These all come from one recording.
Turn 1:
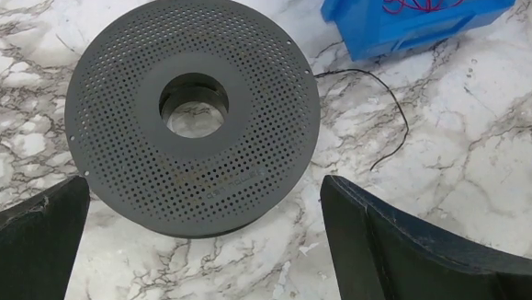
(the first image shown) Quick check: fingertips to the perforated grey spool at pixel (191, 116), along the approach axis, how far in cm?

Approximately 17.6 cm

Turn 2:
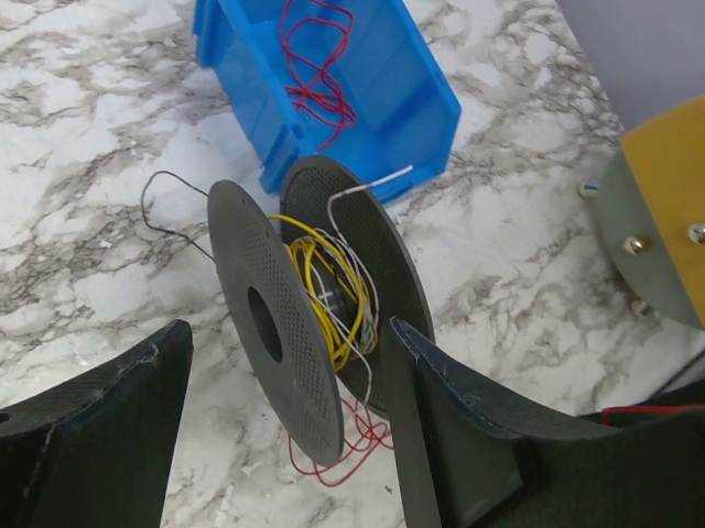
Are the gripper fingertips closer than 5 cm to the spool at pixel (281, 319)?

Nope

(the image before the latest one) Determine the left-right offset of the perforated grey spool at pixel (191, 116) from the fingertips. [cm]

Left: 2.4 cm

